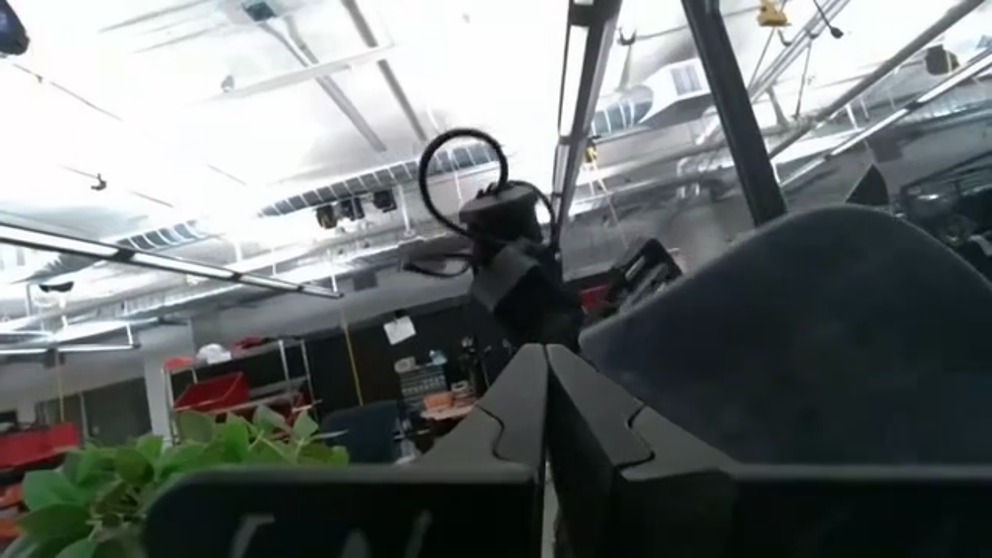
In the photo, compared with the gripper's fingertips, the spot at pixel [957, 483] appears lower.
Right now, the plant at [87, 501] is 13.9 inches from the gripper tips.
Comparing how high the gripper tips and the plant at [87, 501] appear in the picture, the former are higher.
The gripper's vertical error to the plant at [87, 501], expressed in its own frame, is 7.0 inches down.
